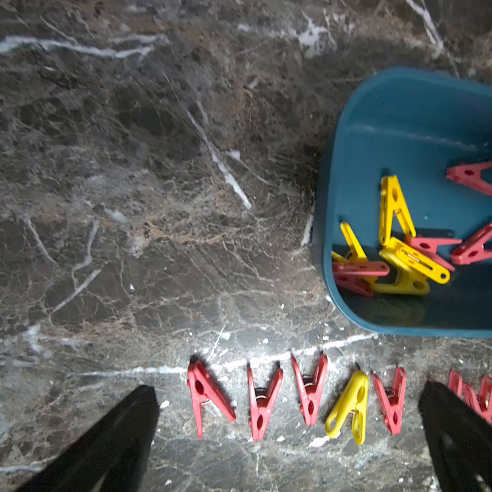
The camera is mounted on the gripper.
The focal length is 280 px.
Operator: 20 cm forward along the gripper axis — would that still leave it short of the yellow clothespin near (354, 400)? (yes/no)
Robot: no
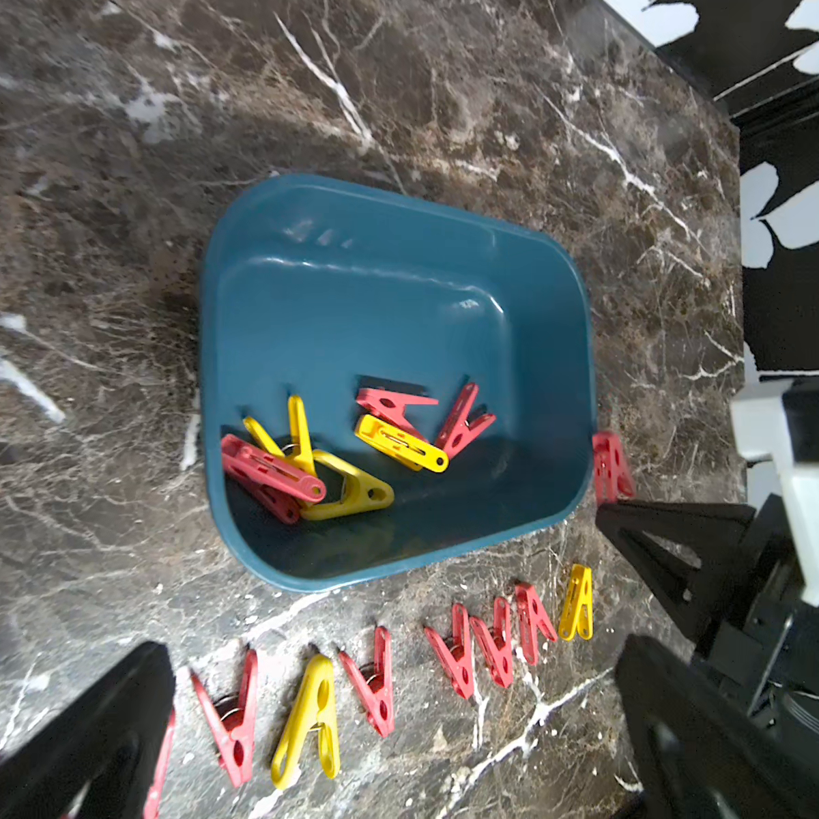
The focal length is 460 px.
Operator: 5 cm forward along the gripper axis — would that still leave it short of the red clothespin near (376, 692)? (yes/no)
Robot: yes
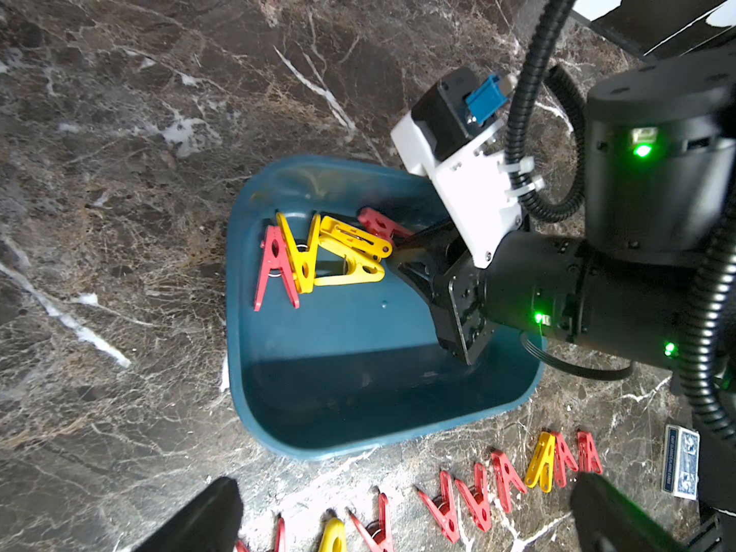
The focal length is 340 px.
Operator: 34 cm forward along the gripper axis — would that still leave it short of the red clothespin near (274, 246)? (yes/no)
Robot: no
